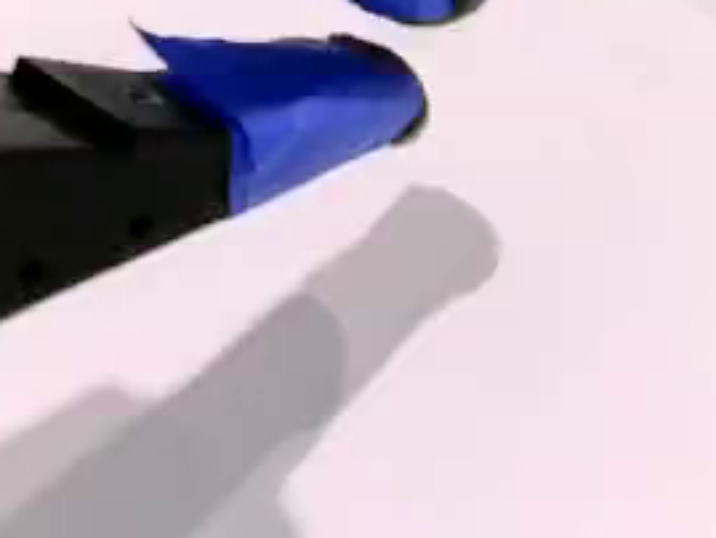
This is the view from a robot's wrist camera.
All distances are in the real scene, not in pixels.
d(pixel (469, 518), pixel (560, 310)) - 0.023 metres.
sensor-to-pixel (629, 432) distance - 0.100 metres.
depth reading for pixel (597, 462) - 0.100 metres.
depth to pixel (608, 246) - 0.112 metres.
